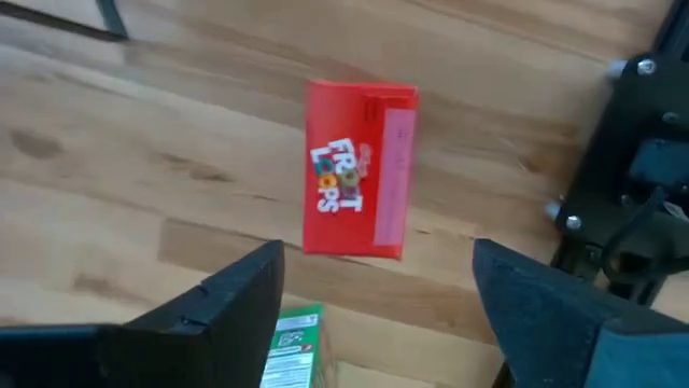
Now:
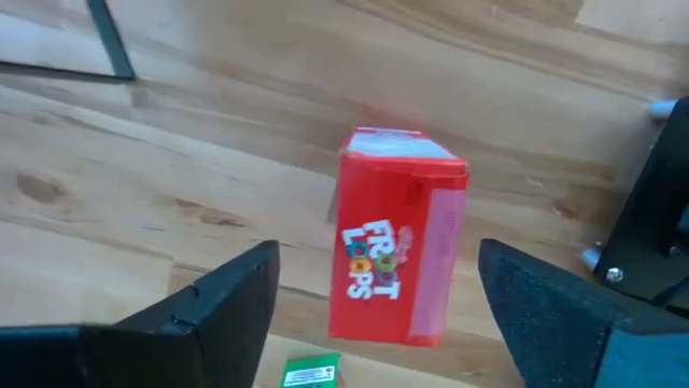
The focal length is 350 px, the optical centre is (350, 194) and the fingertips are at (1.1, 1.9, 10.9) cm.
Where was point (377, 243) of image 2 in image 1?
[341, 160]
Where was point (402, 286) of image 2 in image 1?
[364, 199]
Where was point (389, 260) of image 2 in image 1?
[352, 175]
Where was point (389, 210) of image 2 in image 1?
[350, 129]
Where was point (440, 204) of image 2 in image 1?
[395, 122]
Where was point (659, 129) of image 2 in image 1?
[612, 88]
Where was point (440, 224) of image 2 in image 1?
[395, 141]
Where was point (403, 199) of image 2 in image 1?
[361, 118]
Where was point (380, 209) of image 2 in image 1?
[342, 128]
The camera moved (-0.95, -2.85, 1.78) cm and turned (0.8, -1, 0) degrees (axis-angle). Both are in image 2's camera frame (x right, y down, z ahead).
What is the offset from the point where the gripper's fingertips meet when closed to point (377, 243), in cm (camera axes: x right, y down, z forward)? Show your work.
In image 1: (341, 160)
Lens distortion: small
Corrected for the turn = (341, 160) rotated by (-0.8, 1, 0) degrees = (347, 165)
Shift in y = 165 − 243 = -78 px
Pixels from centre = 165 − 194 = -29 px
Depth = (focal length × move down − pixels from centre × move ahead) / shift = (350 × (-2.85) − (-29) × 1.78) / (-78) = (-997.5 − (-51.62)) / (-78) = -945.88 / (-78) = 12.1 cm
Right of the camera = (x − centre x) × depth / focal length = (377 − 350) × 12.1 / 350 = 0.9 cm
Down from the camera = (y − centre y) × depth / focal length = (243 − 194) × 12.1 / 350 = 1.7 cm
Offset = (right, down, depth) − fingertips = (0.9, 1.7, 12.1) − (1.1, 1.9, 10.9) = (-0.2, -0.2, 1.2) cm
Is that point where the fingertips would close? maybe
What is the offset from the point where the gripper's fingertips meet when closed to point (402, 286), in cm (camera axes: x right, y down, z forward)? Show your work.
In image 1: (364, 199)
Lens distortion: small
Corrected for the turn = (364, 199) rotated by (-0.8, 1, 0) degrees = (370, 204)
Shift in y = 204 − 286 = -82 px
Pixels from centre = 204 − 194 = 10 px
Depth = (focal length × move down − pixels from centre × move ahead) / shift = (350 × (-2.85) − 10 × 1.78) / (-82) = (-997.5 − 17.8) / (-82) = -1015.3 / (-82) = 12.4 cm
Right of the camera = (x − centre x) × depth / focal length = (402 − 350) × 12.4 / 350 = 1.8 cm
Down from the camera = (y − centre y) × depth / focal length = (286 − 194) × 12.4 / 350 = 3.3 cm
Offset = (right, down, depth) − fingertips = (1.8, 3.3, 12.4) − (1.1, 1.9, 10.9) = (0.7, 1.4, 1.5) cm
Is that point where the fingertips would close? no
